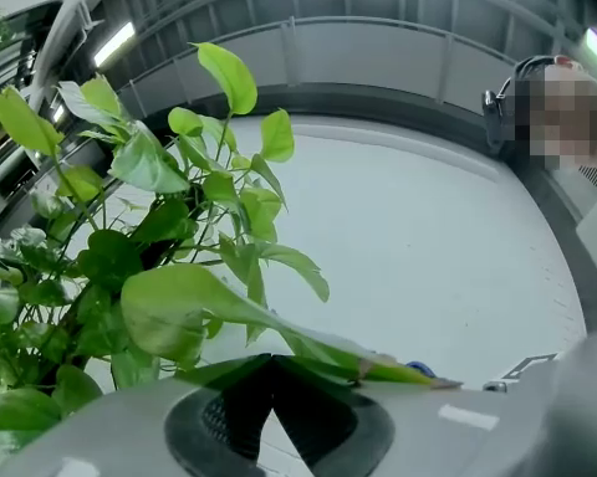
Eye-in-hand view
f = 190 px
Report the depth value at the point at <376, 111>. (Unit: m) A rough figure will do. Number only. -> 1.8
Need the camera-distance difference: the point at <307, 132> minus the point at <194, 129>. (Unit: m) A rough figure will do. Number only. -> 1.1
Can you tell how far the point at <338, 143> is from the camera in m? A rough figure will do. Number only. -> 1.4
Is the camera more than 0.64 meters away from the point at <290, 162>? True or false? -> True.
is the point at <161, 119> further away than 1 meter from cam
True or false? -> True.
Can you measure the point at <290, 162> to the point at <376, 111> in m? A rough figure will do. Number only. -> 1.4
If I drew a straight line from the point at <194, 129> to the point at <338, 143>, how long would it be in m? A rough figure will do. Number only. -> 1.2
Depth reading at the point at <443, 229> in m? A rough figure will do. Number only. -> 0.8
